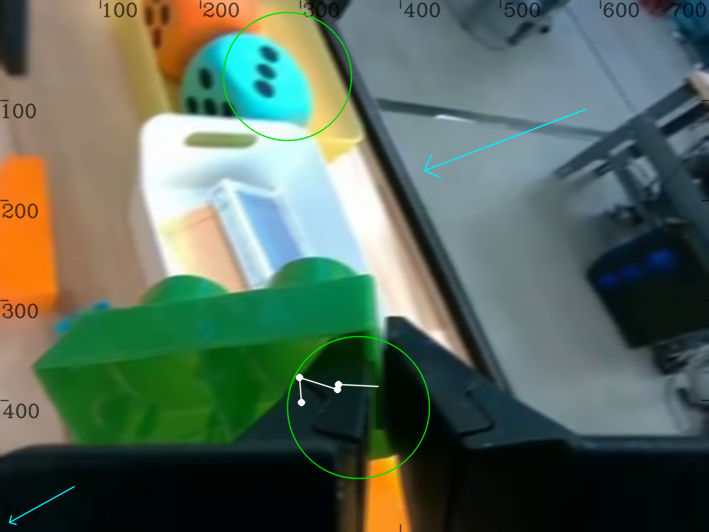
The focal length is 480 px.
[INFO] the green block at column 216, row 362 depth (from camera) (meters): 0.09
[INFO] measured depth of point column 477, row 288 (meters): 2.01
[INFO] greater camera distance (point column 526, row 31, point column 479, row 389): point column 526, row 31
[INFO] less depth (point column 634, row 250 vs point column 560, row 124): point column 634, row 250
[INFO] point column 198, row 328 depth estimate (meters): 0.09
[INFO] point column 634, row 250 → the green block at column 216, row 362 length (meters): 2.79
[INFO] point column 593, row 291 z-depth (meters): 2.55
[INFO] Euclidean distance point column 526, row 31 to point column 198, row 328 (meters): 4.30
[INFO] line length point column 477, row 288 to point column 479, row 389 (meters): 2.00
